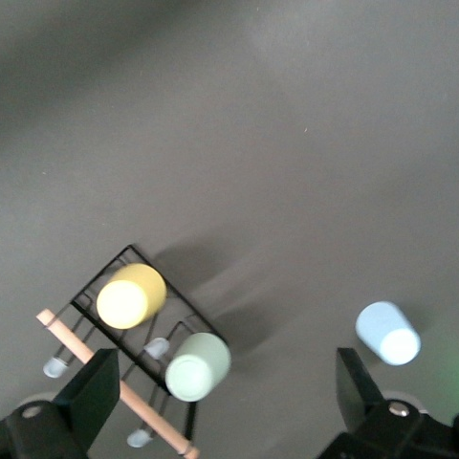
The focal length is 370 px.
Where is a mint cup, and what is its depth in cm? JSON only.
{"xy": [200, 363], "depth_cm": 44.2}
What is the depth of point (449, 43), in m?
0.539
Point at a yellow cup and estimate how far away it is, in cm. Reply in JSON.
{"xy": [132, 295], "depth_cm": 42.9}
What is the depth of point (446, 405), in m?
0.659
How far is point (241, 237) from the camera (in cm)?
57.7
